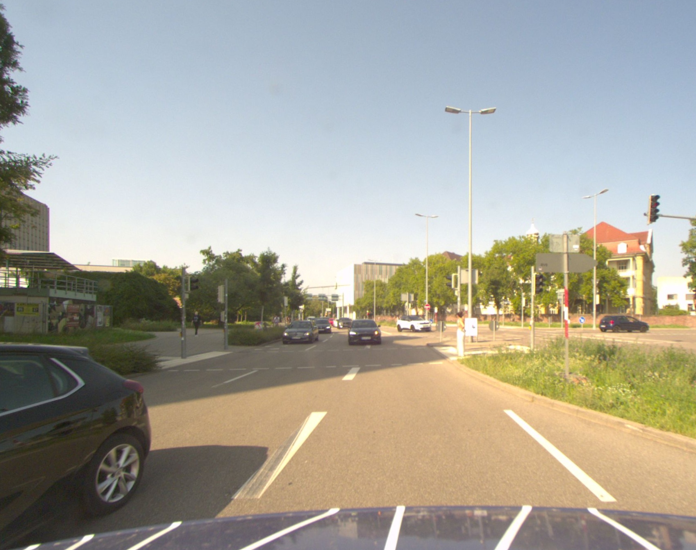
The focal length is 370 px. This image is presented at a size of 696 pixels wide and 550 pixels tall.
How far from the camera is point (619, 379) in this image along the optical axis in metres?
6.67

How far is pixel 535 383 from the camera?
7139 millimetres

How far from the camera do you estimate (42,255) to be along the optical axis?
60585 millimetres

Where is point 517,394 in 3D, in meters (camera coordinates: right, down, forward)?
(3.26, 2.28, 6.58)

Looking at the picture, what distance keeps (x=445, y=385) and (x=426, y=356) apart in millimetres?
6050

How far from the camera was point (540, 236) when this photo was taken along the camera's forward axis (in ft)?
246

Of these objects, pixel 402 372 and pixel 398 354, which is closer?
pixel 402 372

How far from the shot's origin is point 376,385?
878 cm

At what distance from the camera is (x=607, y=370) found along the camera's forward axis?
7.59 meters

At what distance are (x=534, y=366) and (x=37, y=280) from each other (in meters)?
24.0

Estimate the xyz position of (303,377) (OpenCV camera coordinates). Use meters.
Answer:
(-1.19, 2.91, 10.53)

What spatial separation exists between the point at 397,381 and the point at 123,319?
40750mm

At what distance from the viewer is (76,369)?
11.3ft

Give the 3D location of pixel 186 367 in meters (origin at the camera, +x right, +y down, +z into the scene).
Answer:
(-5.52, 3.29, 13.65)

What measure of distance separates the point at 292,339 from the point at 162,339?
8.56 m

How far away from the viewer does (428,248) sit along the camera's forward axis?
132ft

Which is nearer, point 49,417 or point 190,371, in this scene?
point 49,417

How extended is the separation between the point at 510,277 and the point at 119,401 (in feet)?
253

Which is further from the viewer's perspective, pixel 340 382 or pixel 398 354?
pixel 398 354

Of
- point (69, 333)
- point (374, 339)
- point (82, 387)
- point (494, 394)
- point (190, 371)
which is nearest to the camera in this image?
point (82, 387)

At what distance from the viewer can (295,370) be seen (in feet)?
39.2

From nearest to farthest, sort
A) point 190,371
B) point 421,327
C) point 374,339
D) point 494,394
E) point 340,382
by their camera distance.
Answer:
point 494,394 → point 340,382 → point 190,371 → point 374,339 → point 421,327

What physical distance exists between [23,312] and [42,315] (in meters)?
1.58
